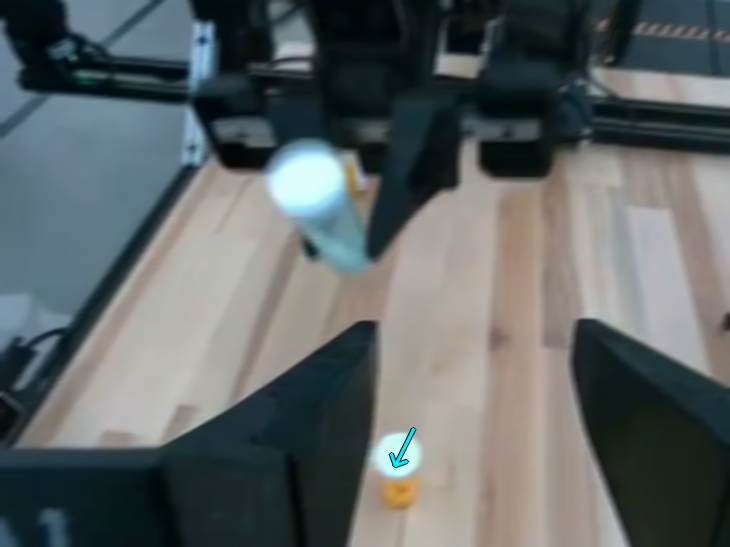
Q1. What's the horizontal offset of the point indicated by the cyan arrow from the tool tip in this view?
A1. 29 millimeters left

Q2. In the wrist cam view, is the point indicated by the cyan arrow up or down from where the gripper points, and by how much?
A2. 164 millimeters down

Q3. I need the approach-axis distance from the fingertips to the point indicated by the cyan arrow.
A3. 146 millimeters

